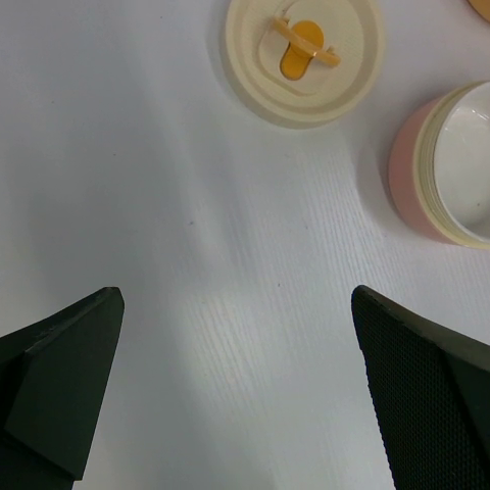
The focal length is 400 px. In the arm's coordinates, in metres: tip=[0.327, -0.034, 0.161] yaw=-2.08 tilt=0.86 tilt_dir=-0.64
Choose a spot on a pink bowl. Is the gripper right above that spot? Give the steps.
Pink bowl: pixel (401, 160)
Where the gripper would land: (207, 268)
Gap right in the picture ≈ 0.138 m
Gap up in the picture ≈ 0.076 m
Picture right, in the arm's axes = (cos(yaw), sin(yaw)) = (cos(-2.08), sin(-2.08)) = (-0.487, -0.873)
Picture up, in the arm's axes = (-sin(yaw), cos(yaw)) = (0.873, -0.487)
Move = gap right × picture right + gap up × picture up = 0.138 × (-0.487, -0.873) + 0.076 × (0.873, -0.487) = (-0.001, -0.157) m
Goal = tip + move = (0.327, -0.034) + (-0.001, -0.157) = (0.326, -0.191) m
Distance to move = √((-0.001)² + (-0.157)²) = 0.157 m
Lined up (within 0.02 m)? 0.157 ≥ 0.02, so no
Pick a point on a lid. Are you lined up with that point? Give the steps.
Lid: pixel (303, 58)
Where the gripper would land: (207, 268)
Gap right in the picture ≈ 0.066 m
Gap up in the picture ≈ 0.143 m
Picture right, in the arm's axes = (cos(yaw), sin(yaw)) = (cos(-2.08), sin(-2.08)) = (-0.487, -0.873)
Picture up, in the arm's axes = (-sin(yaw), cos(yaw)) = (0.873, -0.487)
Move = gap right × picture right + gap up × picture up = 0.066 × (-0.487, -0.873) + 0.143 × (0.873, -0.487) = (0.093, -0.127) m
Goal = tip + move = (0.327, -0.034) + (0.093, -0.127) = (0.420, -0.161) m
Distance to move = √(0.093² + (-0.127)²) = 0.157 m
Lined up (within 0.02 m)? 0.157 ≥ 0.02, so no
